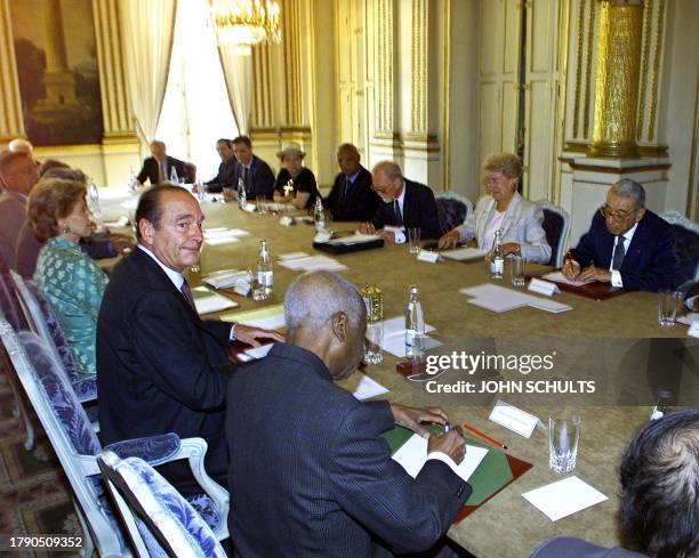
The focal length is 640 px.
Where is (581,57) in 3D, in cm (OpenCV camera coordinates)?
(219, -209, 607)

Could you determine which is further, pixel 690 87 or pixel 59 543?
pixel 690 87

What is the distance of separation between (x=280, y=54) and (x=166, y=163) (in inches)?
141

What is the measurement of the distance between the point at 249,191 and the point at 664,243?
4.89 m

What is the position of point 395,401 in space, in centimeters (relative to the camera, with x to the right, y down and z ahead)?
(15, 39, 203)

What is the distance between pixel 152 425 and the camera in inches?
84.0

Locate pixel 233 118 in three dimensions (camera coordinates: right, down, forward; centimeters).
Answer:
(-185, -257, 1027)

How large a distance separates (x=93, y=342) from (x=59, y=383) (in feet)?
2.97

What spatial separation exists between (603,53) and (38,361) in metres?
5.35

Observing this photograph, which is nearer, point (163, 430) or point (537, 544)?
point (537, 544)

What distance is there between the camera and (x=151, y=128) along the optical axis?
957 centimetres

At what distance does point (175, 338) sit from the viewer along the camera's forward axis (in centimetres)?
202

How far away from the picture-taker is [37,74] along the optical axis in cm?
861

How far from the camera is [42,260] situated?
2771 millimetres

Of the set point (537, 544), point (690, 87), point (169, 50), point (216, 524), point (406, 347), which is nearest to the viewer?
point (537, 544)

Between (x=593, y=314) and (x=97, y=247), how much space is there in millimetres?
3088

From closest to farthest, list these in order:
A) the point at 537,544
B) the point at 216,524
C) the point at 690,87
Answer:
1. the point at 537,544
2. the point at 216,524
3. the point at 690,87

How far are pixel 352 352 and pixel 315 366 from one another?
0.13 metres

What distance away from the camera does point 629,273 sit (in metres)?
3.05

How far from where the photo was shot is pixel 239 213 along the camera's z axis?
5.85m

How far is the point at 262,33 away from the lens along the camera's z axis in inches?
286

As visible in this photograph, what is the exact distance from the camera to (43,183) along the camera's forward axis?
10.2 feet

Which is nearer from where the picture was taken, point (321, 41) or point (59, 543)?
point (59, 543)
